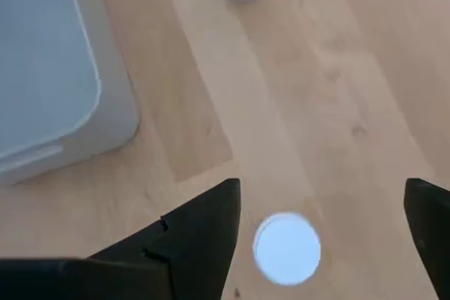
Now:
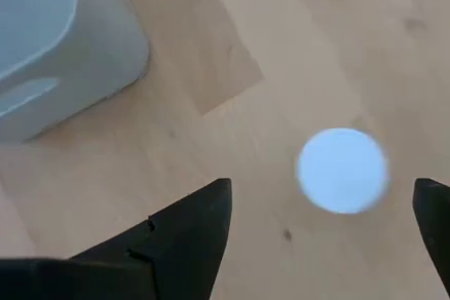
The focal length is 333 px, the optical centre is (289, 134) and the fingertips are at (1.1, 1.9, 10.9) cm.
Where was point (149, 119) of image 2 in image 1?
[129, 180]
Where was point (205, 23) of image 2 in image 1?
[191, 106]
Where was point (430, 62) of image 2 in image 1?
[368, 162]
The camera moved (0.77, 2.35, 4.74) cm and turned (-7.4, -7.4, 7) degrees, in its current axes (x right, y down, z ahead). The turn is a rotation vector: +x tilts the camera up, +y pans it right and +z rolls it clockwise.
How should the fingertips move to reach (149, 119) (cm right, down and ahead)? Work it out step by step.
In image 1: (129, 180)
Lens distortion: small
Corrected for the turn = (129, 180) rotated by (7.4, 7.4, -7) degrees = (184, 151)
Disparity in x = 184 − 149 = 35 px
Pixels from centre = 184 − 289 = -105 px
Depth = (focal length × move right − pixels from centre × move ahead) ÷ disparity = (333 × 0.77 − (-105) × 4.74) ÷ 35 = (256.41 − (-497.7)) ÷ 35 = 754.11 ÷ 35 = 21.5 cm
Right of the camera = (x − centre x) × depth ÷ focal length = (149 − 289) × 21.5 ÷ 333 = -9.0 cm
Down from the camera = (y − centre y) × depth ÷ focal length = (119 − 134) × 21.5 ÷ 333 = -1.0 cm
Offset = (right, down, depth) − fingertips = (-9.0, -1.0, 21.5) − (1.1, 1.9, 10.9) = (-10.1, -2.9, 10.6) cm
Between the fingers? no
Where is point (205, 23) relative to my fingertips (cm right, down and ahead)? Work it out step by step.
In image 1: (191, 106)
Lens distortion: small
Corrected for the turn = (191, 106) rotated by (7.4, 7.4, -7) degrees = (230, 73)
Disparity in y = 73 − 23 = 50 px
Pixels from centre = 73 − 134 = -61 px
Depth = (focal length × move down − pixels from centre × move ahead) ÷ disparity = (333 × 2.35 − (-61) × 4.74) ÷ 50 = (782.55 − (-289.14)) ÷ 50 = 1071.69 ÷ 50 = 21.4 cm
Right of the camera = (x − centre x) × depth ÷ focal length = (205 − 289) × 21.4 ÷ 333 = -5.4 cm
Down from the camera = (y − centre y) × depth ÷ focal length = (23 − 134) × 21.4 ÷ 333 = -7.1 cm
Offset = (right, down, depth) − fingertips = (-5.4, -7.1, 21.4) − (1.1, 1.9, 10.9) = (-6.5, -9.0, 10.5) cm
Between the fingers? no
